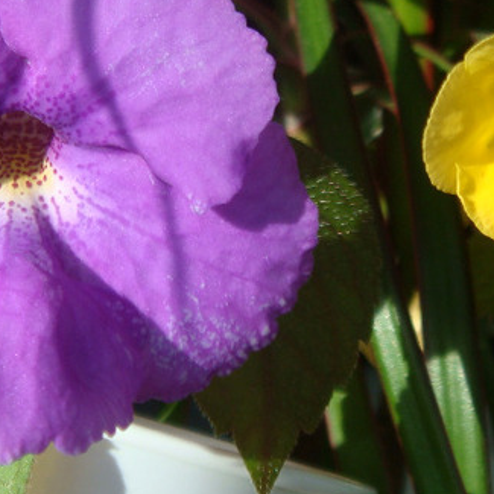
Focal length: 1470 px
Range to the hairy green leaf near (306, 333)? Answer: The z-distance from the camera to the hairy green leaf near (306, 333) is 13.2 centimetres.
